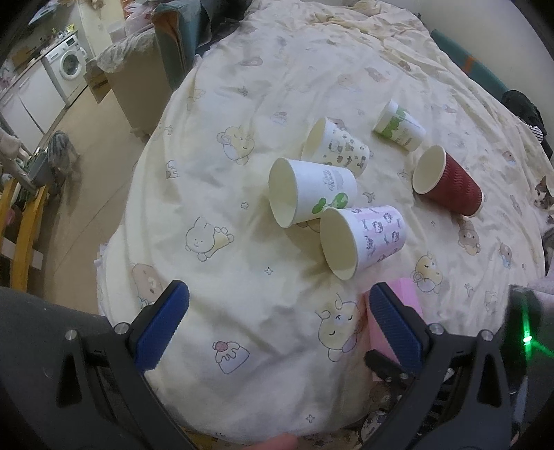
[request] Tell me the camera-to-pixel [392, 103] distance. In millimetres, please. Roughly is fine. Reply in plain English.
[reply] Estimated at 279 millimeters.
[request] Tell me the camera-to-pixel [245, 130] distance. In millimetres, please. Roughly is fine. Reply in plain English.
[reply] Estimated at 294 millimeters.
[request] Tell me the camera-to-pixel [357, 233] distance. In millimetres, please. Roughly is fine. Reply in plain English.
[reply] Estimated at 170 millimeters.
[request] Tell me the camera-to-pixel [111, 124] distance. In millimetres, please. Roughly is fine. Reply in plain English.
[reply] Estimated at 1011 millimeters.
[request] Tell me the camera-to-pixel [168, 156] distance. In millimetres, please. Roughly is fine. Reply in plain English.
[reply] Estimated at 221 millimeters.
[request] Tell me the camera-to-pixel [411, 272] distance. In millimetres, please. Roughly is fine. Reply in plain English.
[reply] Estimated at 224 millimeters.
